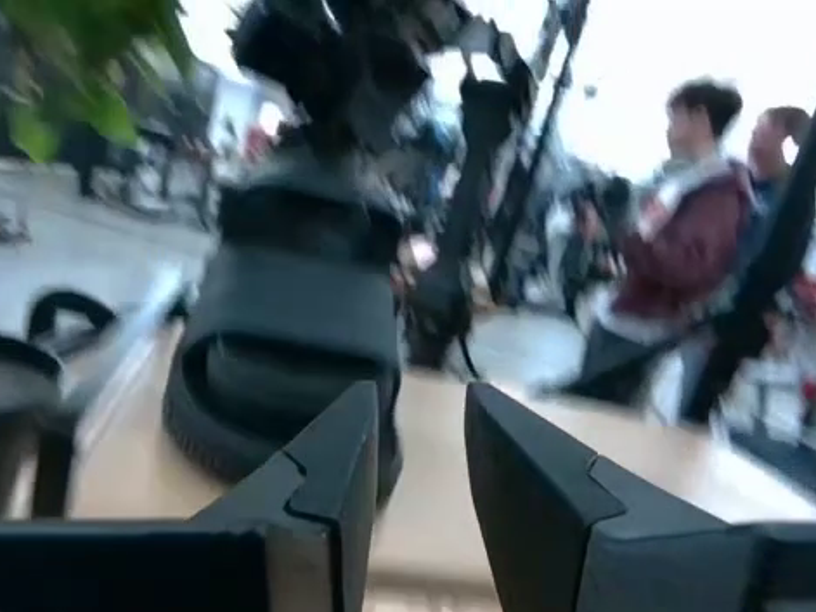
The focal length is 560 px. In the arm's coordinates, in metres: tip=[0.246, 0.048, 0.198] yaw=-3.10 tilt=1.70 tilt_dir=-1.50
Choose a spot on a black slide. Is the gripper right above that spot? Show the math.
Black slide: pixel (284, 326)
Spot straight below the gripper: below the image
Error right in the image ≈ -0.043 m
Error up in the image ≈ 0.112 m
Image right, in the arm's axes = (cos(yaw), sin(yaw)) = (cos(-3.10), sin(-3.10)) = (-0.999, -0.042)
Image up, in the arm's axes = (-sin(yaw), cos(yaw)) = (0.042, -0.999)
Move = error right × image right + error up × image up = -0.043 × (-0.999, -0.042) + 0.112 × (0.042, -0.999) = (0.048, -0.110) m
Goal = tip + move = (0.246, 0.048) + (0.048, -0.110) = (0.294, -0.062) m
Length of the move = √(0.048² + (-0.110)²) = 0.120 m
Lined up (within 0.02 m)? 0.120 ≥ 0.02, so no
